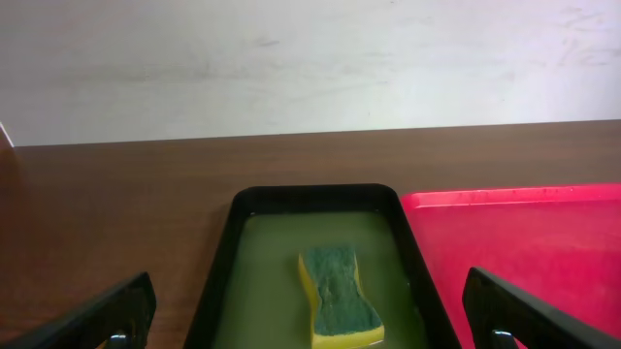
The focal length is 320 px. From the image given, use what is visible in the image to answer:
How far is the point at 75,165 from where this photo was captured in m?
0.535

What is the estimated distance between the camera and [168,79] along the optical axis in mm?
573

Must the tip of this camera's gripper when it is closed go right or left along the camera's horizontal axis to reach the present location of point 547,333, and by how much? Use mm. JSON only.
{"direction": "right", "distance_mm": 49}

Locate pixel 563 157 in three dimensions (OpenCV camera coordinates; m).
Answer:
(0.415, -0.029, 0.516)

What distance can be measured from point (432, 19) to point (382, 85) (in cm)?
13.6

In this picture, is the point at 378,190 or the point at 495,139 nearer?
the point at 378,190

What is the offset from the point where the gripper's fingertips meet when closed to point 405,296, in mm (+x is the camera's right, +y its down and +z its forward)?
(85, 77, 191)

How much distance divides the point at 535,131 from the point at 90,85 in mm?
848

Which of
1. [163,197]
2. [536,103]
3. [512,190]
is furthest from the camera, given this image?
[536,103]

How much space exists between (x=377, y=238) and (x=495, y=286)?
0.278 metres

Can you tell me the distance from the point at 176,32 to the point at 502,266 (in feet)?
1.917

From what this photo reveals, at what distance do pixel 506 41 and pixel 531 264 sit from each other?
43.1 centimetres

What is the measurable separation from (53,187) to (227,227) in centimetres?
34.1

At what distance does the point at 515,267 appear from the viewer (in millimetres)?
316

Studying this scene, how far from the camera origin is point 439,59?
0.574 m

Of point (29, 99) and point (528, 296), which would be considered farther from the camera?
point (29, 99)

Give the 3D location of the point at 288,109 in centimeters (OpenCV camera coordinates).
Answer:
(-4.6, -12.8, 61.1)

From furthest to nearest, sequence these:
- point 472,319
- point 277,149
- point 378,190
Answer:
1. point 277,149
2. point 378,190
3. point 472,319

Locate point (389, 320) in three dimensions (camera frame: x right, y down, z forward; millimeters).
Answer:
(65, 123, 266)

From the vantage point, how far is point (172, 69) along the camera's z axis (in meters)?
0.565

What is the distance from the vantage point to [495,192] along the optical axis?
0.407 meters

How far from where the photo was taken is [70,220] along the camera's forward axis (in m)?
0.402

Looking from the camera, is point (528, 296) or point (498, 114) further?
point (498, 114)

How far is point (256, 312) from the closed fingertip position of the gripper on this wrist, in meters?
0.206

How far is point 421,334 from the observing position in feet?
0.832

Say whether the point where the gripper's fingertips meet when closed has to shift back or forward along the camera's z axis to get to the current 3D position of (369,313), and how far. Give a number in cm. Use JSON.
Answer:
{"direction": "forward", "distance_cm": 15.0}

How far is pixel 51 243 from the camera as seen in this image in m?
0.364
